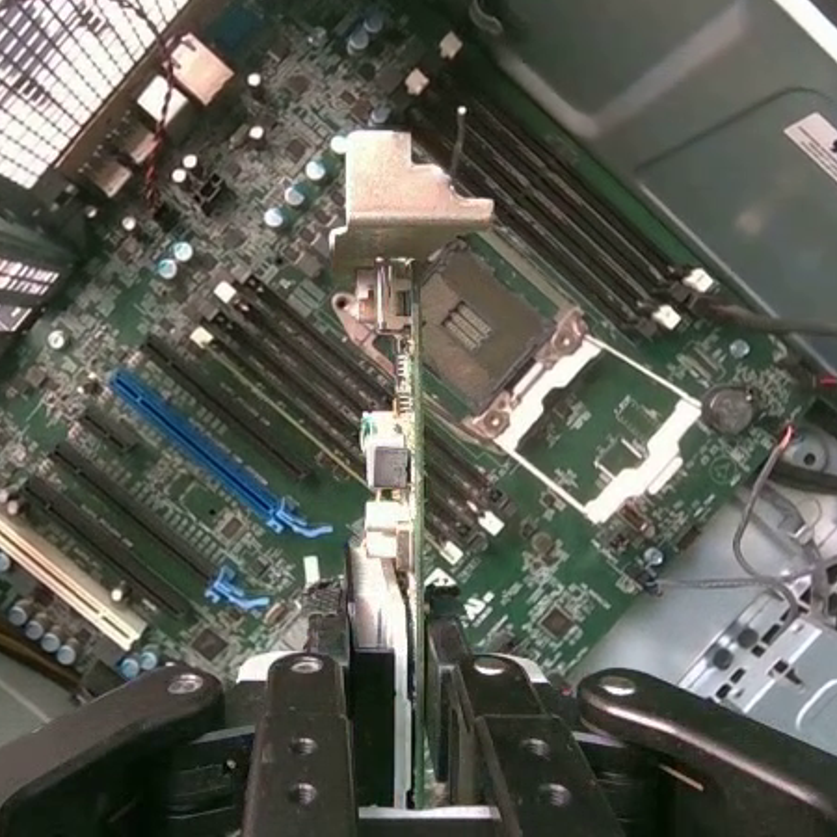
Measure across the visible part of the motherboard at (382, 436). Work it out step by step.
True size ≈ 29.4 cm
Edge pixels: (91, 213), (616, 616)
Size in the image = √((616 - 91)² + (616 - 213)²) = 662 px
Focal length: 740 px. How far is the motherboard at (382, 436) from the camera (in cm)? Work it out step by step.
Depth = focal length · true size / size in the image = 740 · 29.4 / 662 = 32.9 cm
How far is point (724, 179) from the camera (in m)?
0.264
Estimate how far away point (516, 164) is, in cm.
31.2
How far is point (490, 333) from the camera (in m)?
0.319
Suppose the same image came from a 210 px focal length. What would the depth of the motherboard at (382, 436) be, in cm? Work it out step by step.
Depth = focal length · true size / size in the image = 210 · 29.4 / 662 = 9.3 cm
